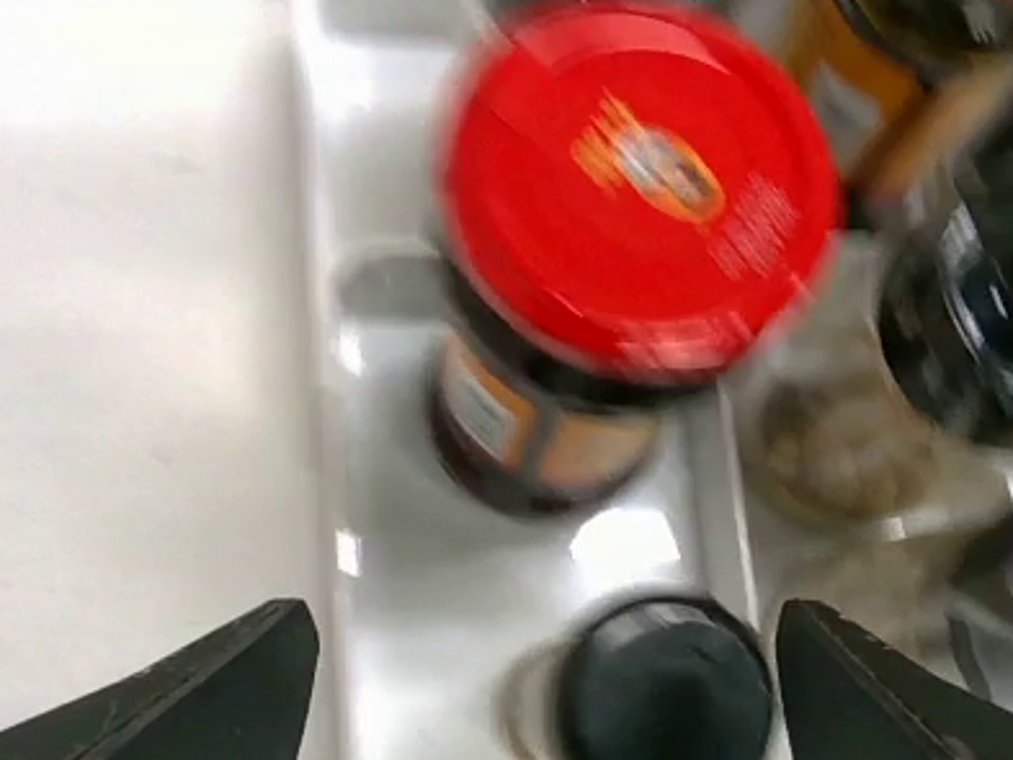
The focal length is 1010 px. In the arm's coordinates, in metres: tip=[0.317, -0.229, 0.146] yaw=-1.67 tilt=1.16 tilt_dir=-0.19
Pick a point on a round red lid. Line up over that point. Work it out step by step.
Round red lid: at (640, 186)
Going straight down, the gripper lands at: (461, 695)
Error right in the image ≈ 0.013 m
Error up in the image ≈ 0.069 m
Image right, in the arm's axes = (cos(yaw), sin(yaw)) = (cos(-1.67), sin(-1.67)) = (-0.099, -0.995)
Image up, in the arm's axes = (-sin(yaw), cos(yaw)) = (0.995, -0.099)
Move = error right × image right + error up × image up = 0.013 × (-0.099, -0.995) + 0.069 × (0.995, -0.099) = (0.067, -0.020) m
Target = tip + move = (0.317, -0.229) + (0.067, -0.020) = (0.384, -0.249) m
Length of the move = √(0.067² + (-0.020)²) = 0.070 m
Already lined up (within 0.02 m)? 0.070 ≥ 0.02, so no
